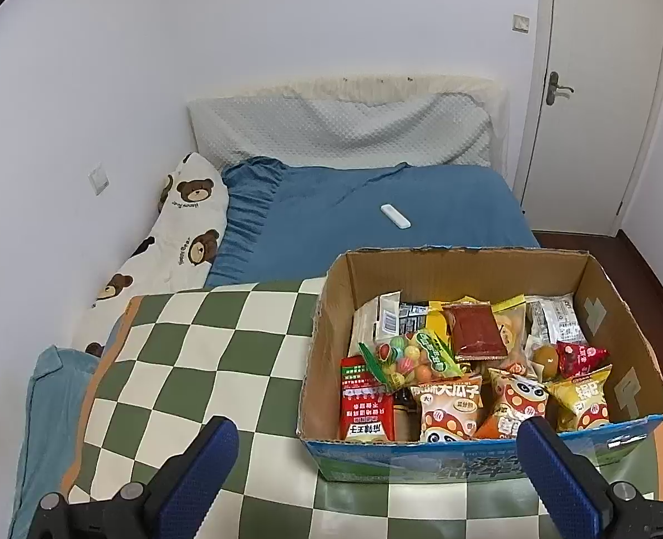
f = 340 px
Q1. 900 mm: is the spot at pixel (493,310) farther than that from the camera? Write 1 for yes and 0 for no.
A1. 0

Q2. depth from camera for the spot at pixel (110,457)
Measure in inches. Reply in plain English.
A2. In camera coordinates, the spot at pixel (110,457) has a depth of 13 in.

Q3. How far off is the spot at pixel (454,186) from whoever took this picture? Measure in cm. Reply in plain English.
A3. Measured from the camera, the spot at pixel (454,186) is 139 cm away.

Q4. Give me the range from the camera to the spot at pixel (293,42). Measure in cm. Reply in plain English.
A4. From where the picture was taken, the spot at pixel (293,42) is about 133 cm away.

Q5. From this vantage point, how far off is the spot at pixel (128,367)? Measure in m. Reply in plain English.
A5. In camera coordinates, the spot at pixel (128,367) has a depth of 0.45 m.

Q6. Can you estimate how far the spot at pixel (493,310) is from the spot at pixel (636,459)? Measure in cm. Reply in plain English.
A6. Between the spot at pixel (636,459) and the spot at pixel (493,310), the distance is 27 cm.

